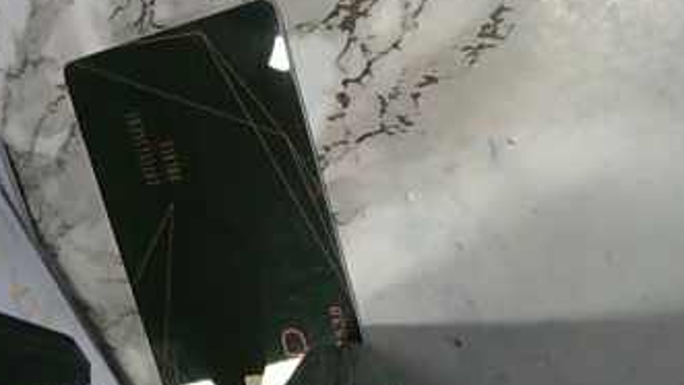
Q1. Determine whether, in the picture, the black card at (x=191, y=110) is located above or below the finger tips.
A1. above

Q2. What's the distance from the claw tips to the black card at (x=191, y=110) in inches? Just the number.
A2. 2

